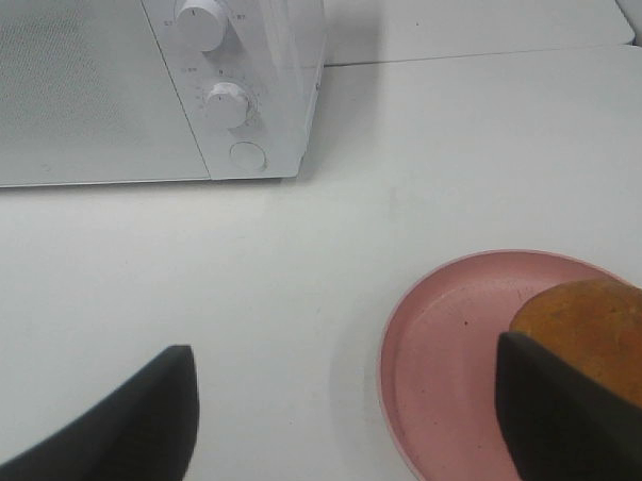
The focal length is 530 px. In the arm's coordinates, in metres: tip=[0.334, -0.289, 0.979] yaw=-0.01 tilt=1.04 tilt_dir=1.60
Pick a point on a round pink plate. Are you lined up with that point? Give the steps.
Round pink plate: at (445, 350)
Spot straight below the gripper: below the image
Error right in the image ≈ 0.070 m
Error up in the image ≈ 0.130 m
Image right, in the arm's axes = (cos(yaw), sin(yaw)) = (cos(-0.01), sin(-0.01)) = (1.000, -0.010)
Image up, in the arm's axes = (-sin(yaw), cos(yaw)) = (0.010, 1.000)
Move = error right * image right + error up * image up = 0.070 * (1.000, -0.010) + 0.130 * (0.010, 1.000) = (0.071, 0.129) m
New position = tip + move = (0.334, -0.289) + (0.071, 0.129) = (0.405, -0.160) m
Length of the move = sqrt(0.071^2 + 0.129^2) = 0.147 m
Lined up (within 0.02 m)? 0.147 >= 0.02, so no
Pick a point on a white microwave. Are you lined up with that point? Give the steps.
White microwave: at (103, 96)
Spot straight below the gripper: below the image
Error right in the image ≈ -0.214 m
Error up in the image ≈ 0.348 m
Image right, in the arm's axes = (cos(yaw), sin(yaw)) = (cos(-0.01), sin(-0.01)) = (1.000, -0.010)
Image up, in the arm's axes = (-sin(yaw), cos(yaw)) = (0.010, 1.000)
Move = error right * image right + error up * image up = -0.214 * (1.000, -0.010) + 0.348 * (0.010, 1.000) = (-0.211, 0.350) m
New position = tip + move = (0.334, -0.289) + (-0.211, 0.350) = (0.123, 0.061) m
Length of the move = sqrt((-0.211)^2 + 0.350^2) = 0.409 m
Lined up (within 0.02 m)? 0.409 >= 0.02, so no
